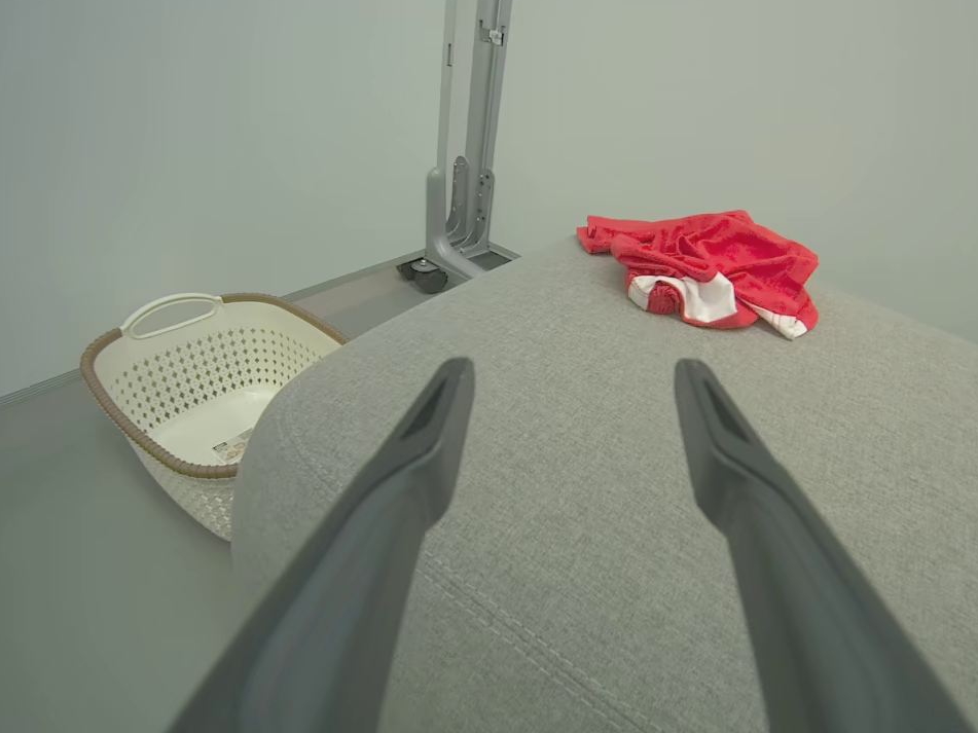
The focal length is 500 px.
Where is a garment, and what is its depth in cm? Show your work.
Location: (718, 271)
Endpoints: (585, 249), (807, 280)
Size in the image = √((807 − 585)² + (280 − 249)²) = 224 px
True size ≈ 19.6 cm
Depth = focal length × true size ÷ size in the image = 500 × 19.6 ÷ 224 = 43.8 cm
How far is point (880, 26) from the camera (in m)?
0.646
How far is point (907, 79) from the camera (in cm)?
65.6
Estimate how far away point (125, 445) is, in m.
0.584
